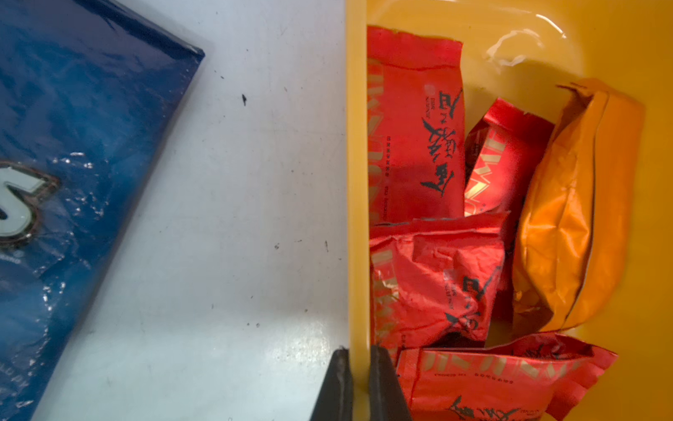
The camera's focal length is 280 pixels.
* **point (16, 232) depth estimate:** 10.4 cm
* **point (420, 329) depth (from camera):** 12.4 cm
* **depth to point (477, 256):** 11.7 cm
